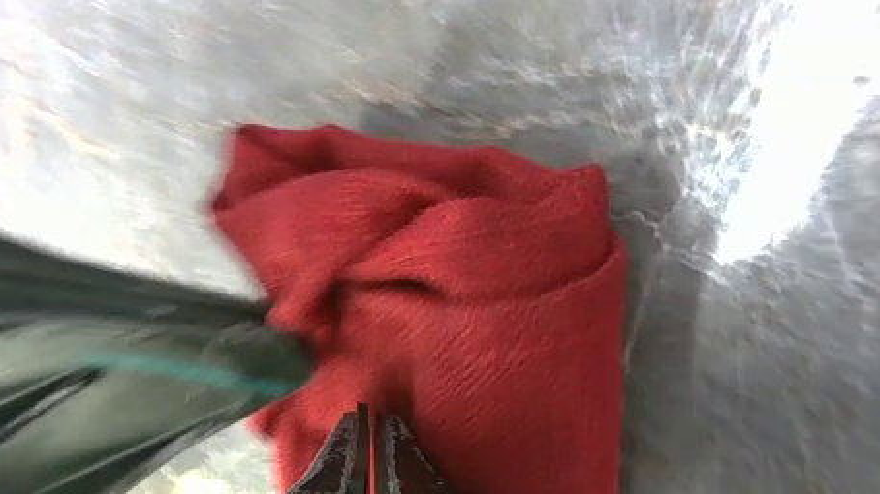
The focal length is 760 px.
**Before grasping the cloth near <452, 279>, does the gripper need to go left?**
No

